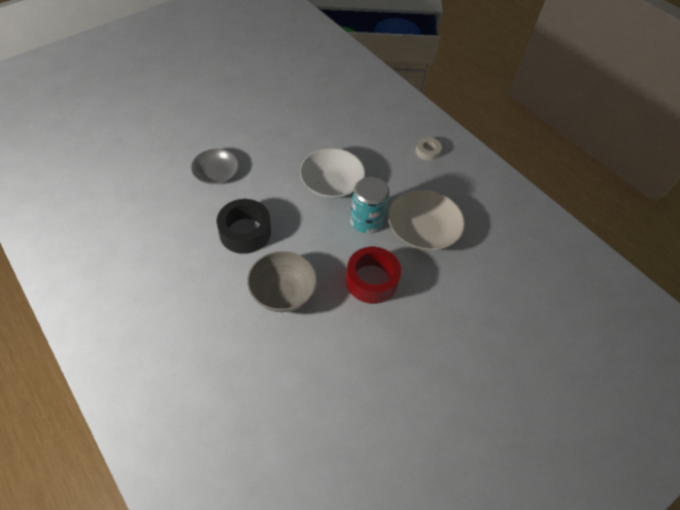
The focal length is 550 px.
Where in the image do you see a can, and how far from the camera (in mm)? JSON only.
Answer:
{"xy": [369, 204], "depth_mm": 1128}

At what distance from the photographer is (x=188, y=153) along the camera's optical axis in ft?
4.330

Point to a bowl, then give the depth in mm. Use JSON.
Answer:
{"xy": [331, 172], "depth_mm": 1305}

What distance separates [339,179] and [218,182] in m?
0.281

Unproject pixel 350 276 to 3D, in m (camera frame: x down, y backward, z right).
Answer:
(0.043, -1.093, 0.021)

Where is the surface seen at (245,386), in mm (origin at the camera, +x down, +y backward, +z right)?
(243, -1000, -174)

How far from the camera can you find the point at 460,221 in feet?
3.984

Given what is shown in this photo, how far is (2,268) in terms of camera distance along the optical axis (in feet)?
7.134

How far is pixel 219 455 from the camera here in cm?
92.9

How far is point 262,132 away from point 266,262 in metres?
0.416

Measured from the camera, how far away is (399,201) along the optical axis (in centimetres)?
123.7

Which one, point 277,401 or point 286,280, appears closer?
point 277,401

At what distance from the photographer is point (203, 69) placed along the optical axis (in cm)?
149.9

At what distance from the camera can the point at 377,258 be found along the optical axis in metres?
1.142

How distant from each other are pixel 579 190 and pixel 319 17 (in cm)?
155.3

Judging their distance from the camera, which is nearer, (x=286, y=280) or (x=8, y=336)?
(x=286, y=280)

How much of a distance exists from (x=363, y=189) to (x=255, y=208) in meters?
0.237

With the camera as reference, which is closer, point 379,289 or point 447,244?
point 379,289

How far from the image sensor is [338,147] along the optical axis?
1.358 metres
